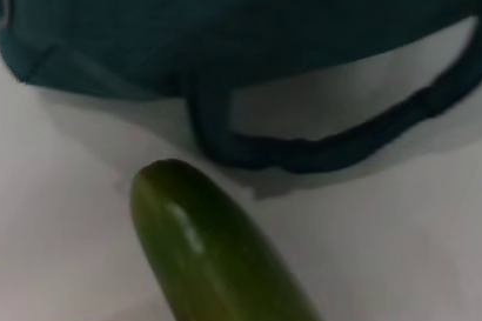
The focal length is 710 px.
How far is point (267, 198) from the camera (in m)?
0.321
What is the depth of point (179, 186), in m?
0.283
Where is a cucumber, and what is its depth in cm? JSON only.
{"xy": [216, 265], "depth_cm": 26.0}
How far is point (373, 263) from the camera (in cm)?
30.1
